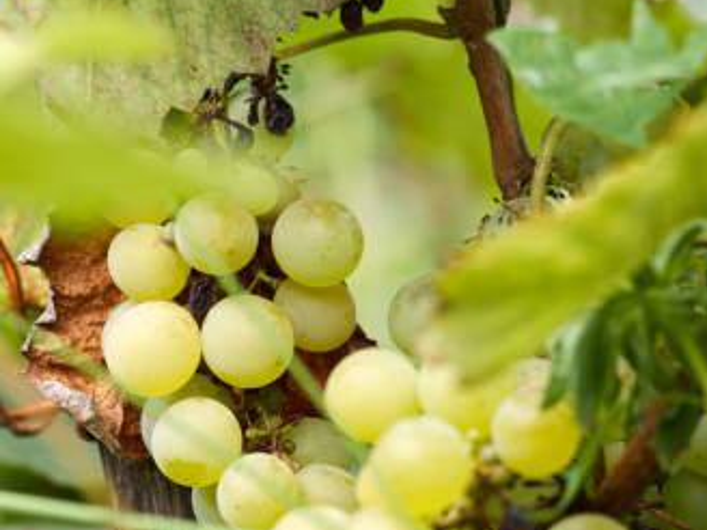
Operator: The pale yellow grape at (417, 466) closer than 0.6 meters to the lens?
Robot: Yes.
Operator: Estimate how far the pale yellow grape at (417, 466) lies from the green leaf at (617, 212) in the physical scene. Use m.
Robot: 0.051 meters.
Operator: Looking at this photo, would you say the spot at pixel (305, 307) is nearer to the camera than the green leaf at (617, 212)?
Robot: No.
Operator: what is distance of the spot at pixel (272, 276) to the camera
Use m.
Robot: 0.368 meters.
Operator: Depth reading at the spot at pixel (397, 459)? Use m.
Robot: 0.278 meters.
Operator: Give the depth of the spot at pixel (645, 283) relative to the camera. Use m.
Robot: 0.270 meters.
